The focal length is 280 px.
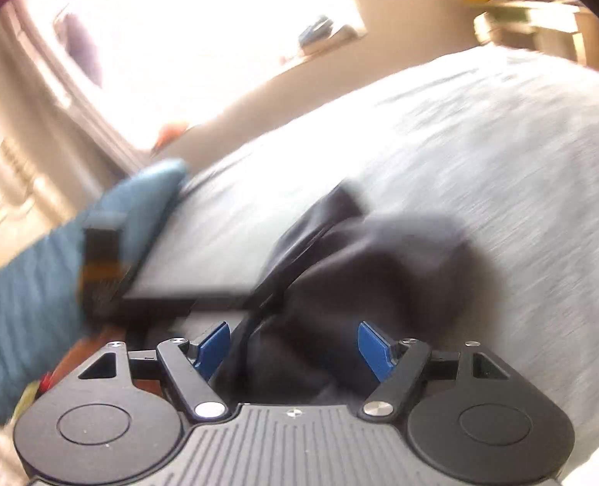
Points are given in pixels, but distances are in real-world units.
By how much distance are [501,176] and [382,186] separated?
0.167 m

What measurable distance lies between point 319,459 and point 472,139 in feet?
1.459

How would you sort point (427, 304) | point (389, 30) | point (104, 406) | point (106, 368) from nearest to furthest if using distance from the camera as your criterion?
point (104, 406), point (106, 368), point (427, 304), point (389, 30)

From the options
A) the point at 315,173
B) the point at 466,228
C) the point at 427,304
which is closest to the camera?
the point at 427,304

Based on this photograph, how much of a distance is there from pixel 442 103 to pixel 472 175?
0.285 metres

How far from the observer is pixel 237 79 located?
1.806 m

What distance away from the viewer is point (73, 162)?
118.6 centimetres

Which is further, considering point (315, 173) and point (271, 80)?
point (271, 80)

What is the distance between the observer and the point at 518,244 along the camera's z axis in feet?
0.665

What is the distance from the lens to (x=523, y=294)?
0.173 m

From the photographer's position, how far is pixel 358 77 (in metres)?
1.299

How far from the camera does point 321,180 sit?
476mm

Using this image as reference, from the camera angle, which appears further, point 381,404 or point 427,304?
point 427,304

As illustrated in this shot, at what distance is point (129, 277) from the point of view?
0.585 m

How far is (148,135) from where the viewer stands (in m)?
1.523

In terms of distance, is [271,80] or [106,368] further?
[271,80]

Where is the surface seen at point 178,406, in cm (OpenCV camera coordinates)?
(-3.2, 4.2, 6.1)

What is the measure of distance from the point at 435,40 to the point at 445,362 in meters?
1.682

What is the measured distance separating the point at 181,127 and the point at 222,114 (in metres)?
0.273

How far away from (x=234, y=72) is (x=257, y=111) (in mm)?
693

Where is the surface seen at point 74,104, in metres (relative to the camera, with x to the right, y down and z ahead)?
(-1.204, -0.780, 1.047)

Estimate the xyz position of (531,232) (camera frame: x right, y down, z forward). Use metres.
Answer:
(0.216, -0.013, 0.200)

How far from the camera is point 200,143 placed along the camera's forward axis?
148.5cm
